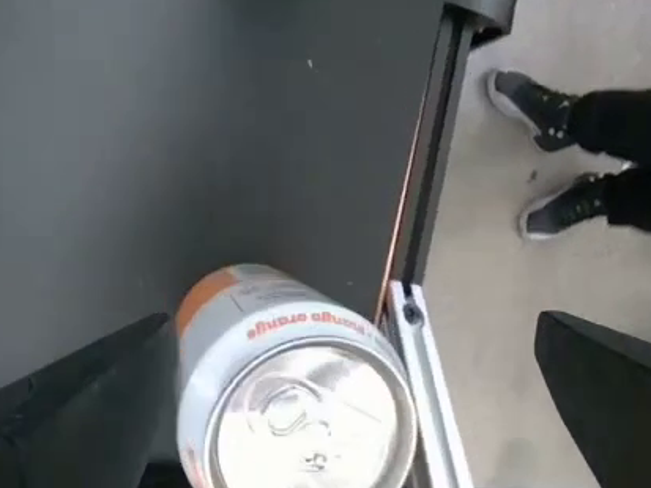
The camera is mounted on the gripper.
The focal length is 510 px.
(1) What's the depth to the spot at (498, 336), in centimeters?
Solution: Approximately 124.6 centimeters.
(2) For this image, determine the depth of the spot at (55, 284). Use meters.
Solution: Approximately 0.213 meters.
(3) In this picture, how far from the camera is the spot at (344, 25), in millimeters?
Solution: Approximately 242 millimeters.
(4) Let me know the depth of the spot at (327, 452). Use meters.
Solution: Approximately 0.124 meters.
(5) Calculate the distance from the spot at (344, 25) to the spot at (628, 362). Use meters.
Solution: Approximately 0.206 meters.
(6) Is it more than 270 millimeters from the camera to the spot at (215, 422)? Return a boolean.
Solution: False
